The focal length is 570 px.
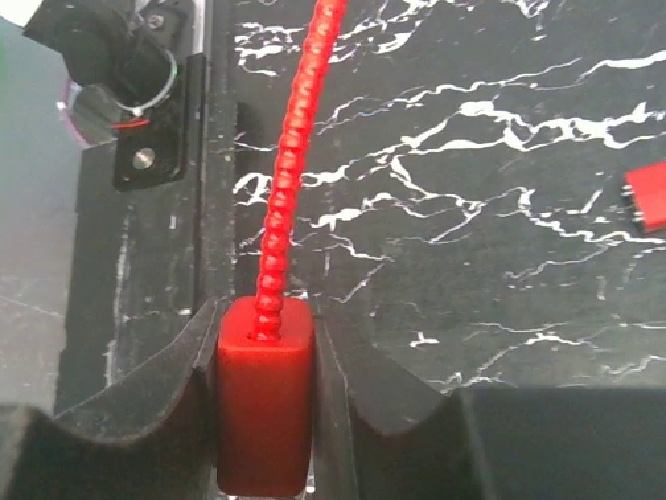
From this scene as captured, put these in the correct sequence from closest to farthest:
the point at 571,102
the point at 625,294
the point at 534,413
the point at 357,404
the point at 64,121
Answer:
the point at 534,413 → the point at 357,404 → the point at 625,294 → the point at 571,102 → the point at 64,121

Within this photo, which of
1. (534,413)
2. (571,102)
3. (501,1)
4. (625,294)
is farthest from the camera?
(501,1)

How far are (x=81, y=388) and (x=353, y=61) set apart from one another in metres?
0.327

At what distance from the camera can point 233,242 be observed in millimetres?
425

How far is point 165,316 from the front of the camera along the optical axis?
42.5 centimetres

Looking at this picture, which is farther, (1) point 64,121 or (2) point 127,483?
(1) point 64,121

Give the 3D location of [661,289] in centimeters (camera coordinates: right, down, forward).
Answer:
(17.4, 2.1, 32.2)

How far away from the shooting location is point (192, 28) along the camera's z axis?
0.520 m

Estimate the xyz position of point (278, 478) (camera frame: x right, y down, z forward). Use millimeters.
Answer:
(-11, 44, 111)

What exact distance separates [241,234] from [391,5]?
0.213 metres

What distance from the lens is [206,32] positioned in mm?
512

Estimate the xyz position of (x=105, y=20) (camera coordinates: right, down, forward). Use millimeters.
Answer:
(-160, -161, 384)

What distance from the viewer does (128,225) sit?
46.3cm

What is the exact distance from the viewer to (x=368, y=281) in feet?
1.242

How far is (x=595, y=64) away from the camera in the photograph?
1.232ft

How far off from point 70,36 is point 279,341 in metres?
0.376

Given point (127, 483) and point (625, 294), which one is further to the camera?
point (625, 294)

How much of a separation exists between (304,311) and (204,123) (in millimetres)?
393

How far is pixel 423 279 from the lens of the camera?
366mm

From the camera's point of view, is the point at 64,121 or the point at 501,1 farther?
the point at 64,121

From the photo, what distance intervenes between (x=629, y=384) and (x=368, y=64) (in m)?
0.275

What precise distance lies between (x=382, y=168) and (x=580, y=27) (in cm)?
15.7

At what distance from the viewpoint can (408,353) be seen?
35.4 centimetres
